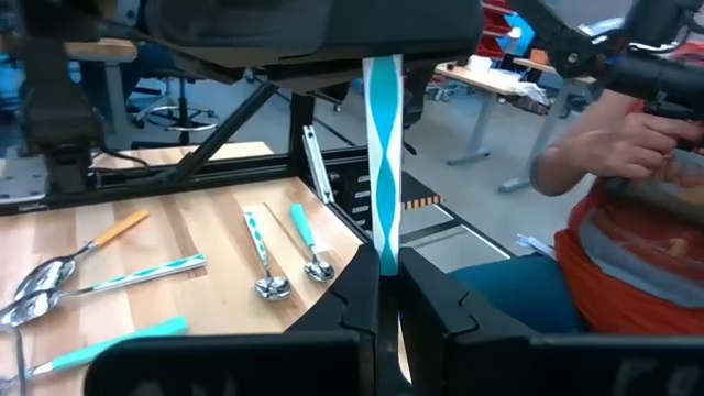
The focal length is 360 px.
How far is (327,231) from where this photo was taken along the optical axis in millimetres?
567

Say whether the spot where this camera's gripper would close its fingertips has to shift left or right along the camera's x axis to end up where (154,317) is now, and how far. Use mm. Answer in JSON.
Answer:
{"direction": "left", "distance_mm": 223}

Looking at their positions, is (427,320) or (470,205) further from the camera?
(470,205)

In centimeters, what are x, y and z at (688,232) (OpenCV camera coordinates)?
(49.5, 4.6, 52.6)

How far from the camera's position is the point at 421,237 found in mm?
2117

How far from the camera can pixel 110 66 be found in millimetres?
1573

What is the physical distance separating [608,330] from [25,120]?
926 millimetres

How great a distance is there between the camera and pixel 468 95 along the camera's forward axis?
521.3 centimetres

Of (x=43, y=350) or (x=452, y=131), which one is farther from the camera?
(x=452, y=131)

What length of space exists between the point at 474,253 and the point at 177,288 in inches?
74.24

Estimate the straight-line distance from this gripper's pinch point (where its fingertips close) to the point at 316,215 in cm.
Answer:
50.1

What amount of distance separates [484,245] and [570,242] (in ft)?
4.951

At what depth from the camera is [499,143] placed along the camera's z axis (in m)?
3.907

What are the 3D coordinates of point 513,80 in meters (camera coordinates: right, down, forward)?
(1.389, -1.065, 3.127)

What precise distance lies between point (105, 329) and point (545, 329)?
2.239ft

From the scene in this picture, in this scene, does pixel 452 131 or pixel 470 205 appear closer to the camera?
pixel 470 205

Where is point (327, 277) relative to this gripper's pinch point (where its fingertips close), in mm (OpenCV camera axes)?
(-47, 79, 350)

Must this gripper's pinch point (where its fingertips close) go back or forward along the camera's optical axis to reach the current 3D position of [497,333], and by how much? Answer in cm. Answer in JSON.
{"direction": "back", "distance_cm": 5.2}

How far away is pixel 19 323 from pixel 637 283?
82.8cm

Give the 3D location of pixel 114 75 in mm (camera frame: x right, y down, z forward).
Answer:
(-1096, -574, 1605)

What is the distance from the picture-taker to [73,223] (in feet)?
1.570

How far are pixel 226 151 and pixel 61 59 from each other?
33.0 centimetres

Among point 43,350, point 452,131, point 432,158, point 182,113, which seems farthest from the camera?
point 452,131

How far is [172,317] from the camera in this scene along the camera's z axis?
0.379 m

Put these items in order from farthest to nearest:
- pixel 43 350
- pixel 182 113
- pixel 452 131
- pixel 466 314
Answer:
pixel 452 131, pixel 182 113, pixel 43 350, pixel 466 314

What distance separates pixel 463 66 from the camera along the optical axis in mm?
3421

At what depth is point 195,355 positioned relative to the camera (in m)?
0.035
